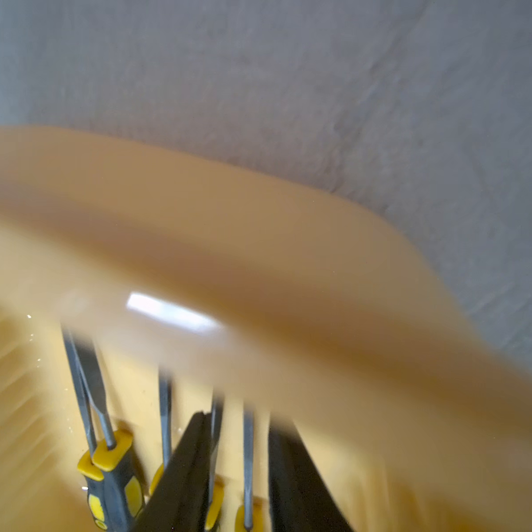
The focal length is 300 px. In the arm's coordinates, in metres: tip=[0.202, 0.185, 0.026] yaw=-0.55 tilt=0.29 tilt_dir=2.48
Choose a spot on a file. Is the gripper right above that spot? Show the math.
File: at (248, 442)
Where the gripper would land: (255, 391)
Gap right in the image ~ -0.001 m
Gap up in the image ~ -0.023 m
Image right, in the arm's axes = (cos(yaw), sin(yaw)) = (cos(-0.55), sin(-0.55)) = (0.853, -0.523)
Image up, in the arm's axes = (-sin(yaw), cos(yaw)) = (0.523, 0.853)
Move = gap right * image right + gap up * image up = -0.001 * (0.853, -0.523) + (-0.023) * (0.523, 0.853) = (-0.013, -0.019) m
Target = tip + move = (0.202, 0.185) + (-0.013, -0.019) = (0.189, 0.166) m
Distance to move = sqrt((-0.013)**2 + (-0.019)**2) = 0.023 m
Lined up (within 0.02 m)? 0.023 >= 0.02, so no
